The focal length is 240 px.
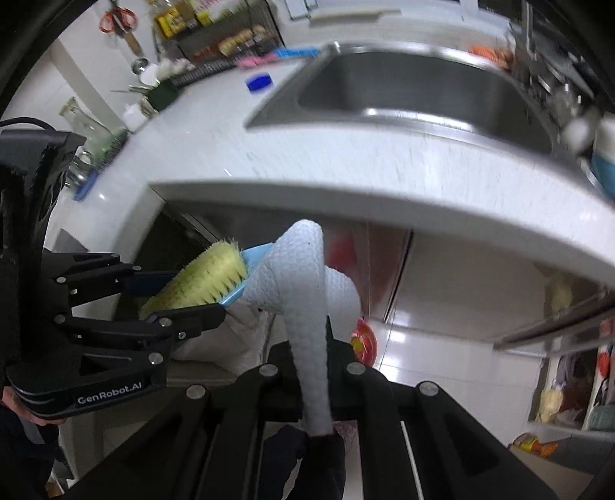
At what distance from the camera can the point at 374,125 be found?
0.195 metres

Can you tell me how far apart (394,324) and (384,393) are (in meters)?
0.765

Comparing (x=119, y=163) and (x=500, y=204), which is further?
(x=119, y=163)

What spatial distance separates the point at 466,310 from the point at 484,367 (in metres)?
0.519

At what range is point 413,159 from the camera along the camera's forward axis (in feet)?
0.558

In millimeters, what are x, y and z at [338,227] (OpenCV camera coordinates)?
(31, -39, 252)

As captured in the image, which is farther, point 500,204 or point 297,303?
point 500,204

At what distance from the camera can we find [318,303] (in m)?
0.089

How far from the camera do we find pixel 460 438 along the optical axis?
43 millimetres

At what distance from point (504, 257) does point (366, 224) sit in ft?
0.523

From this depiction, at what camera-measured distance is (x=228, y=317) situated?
75.5cm

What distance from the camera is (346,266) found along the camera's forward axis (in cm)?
37.6

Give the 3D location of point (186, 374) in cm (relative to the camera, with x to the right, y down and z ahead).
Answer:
(-32.6, 29.6, 51.4)

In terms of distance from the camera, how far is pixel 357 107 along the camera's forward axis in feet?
1.517

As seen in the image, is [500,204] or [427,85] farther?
[427,85]

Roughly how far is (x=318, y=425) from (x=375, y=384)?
2.4 cm

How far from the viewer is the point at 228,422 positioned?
0.051m

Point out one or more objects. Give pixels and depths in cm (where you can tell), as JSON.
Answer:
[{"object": "red bin", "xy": [363, 340]}, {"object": "white embossed paper towel", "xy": [308, 292], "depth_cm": 9.1}]
